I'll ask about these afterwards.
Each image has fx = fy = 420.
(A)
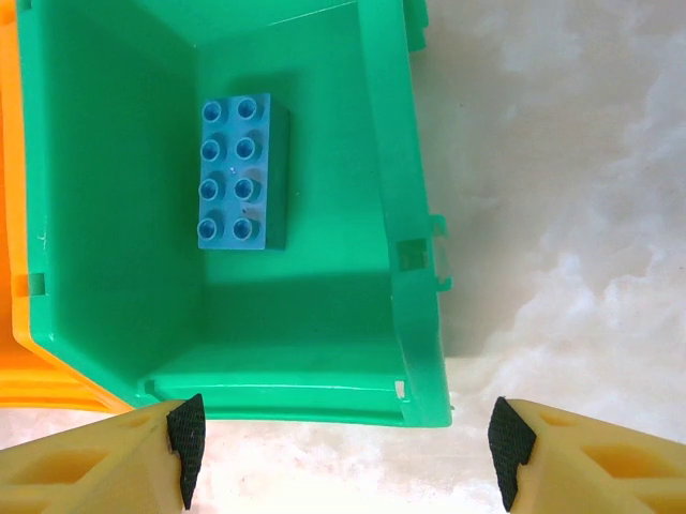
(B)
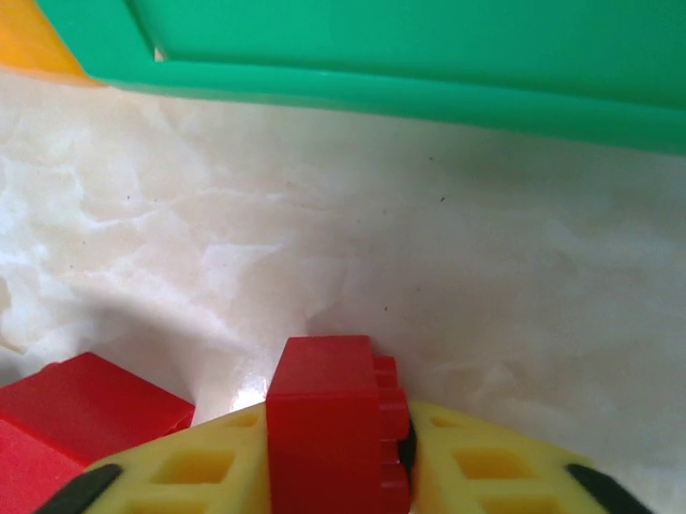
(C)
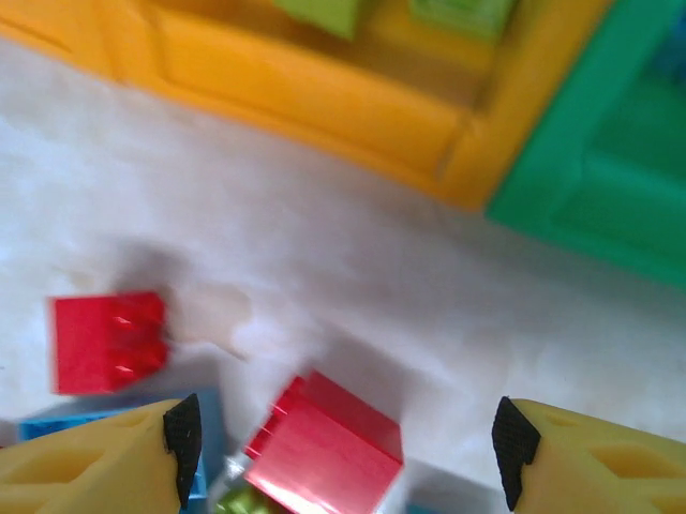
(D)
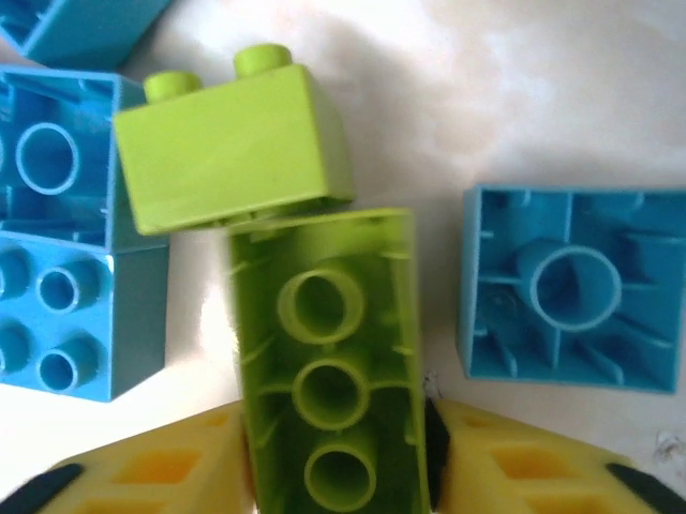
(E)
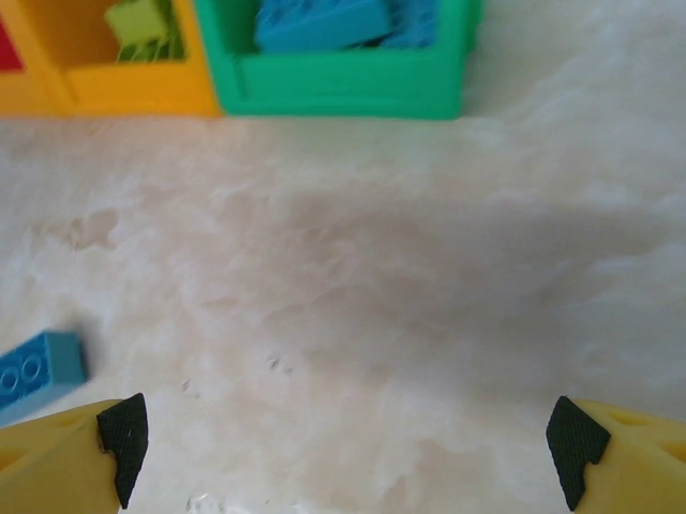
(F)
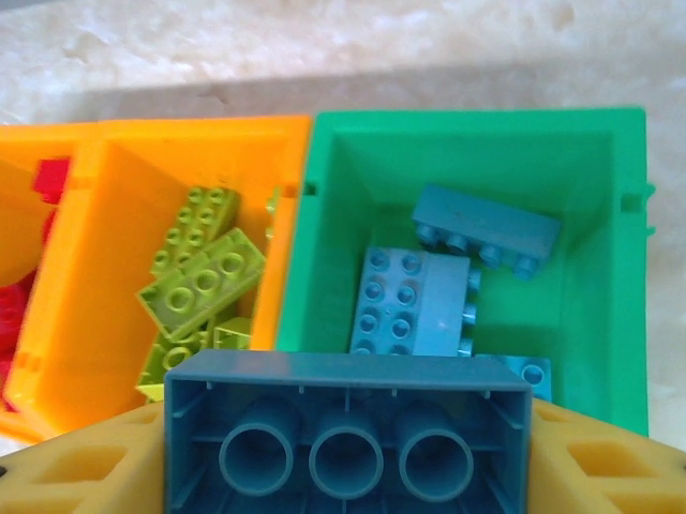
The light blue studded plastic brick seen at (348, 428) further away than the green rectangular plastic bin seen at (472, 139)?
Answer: no
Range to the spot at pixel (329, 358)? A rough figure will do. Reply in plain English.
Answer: Its depth is about 0.08 m.
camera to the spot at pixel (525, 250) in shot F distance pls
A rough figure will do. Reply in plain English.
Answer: Looks like 0.18 m.
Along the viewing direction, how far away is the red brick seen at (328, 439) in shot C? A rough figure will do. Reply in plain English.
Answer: Looks like 0.13 m.
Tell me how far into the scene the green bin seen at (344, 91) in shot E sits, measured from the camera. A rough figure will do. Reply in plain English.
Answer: Depth: 0.19 m.
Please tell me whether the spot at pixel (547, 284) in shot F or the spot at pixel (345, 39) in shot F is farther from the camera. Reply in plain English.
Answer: That would be the spot at pixel (345, 39) in shot F.
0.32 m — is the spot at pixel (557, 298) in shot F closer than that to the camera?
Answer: yes
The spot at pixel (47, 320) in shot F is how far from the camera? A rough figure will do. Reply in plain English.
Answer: Looks like 0.19 m.
